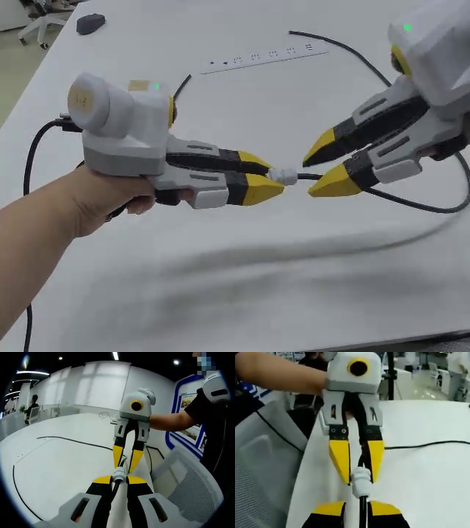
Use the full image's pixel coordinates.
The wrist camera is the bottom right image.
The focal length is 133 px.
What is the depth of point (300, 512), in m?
0.210
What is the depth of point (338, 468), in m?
0.140
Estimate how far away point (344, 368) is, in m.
0.162
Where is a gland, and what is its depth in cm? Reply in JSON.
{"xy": [360, 480], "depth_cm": 12.4}
